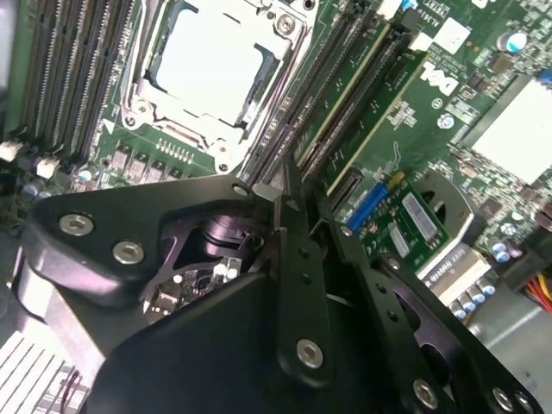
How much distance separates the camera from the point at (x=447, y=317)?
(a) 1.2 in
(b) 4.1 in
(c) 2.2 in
b
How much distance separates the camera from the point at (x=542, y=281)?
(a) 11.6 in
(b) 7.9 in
b
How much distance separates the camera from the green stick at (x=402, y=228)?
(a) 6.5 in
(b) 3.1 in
a
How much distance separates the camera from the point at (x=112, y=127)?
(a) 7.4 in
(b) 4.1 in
a
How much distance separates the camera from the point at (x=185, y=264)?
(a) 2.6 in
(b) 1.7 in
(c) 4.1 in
c
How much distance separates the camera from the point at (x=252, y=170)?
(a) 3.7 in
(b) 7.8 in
b
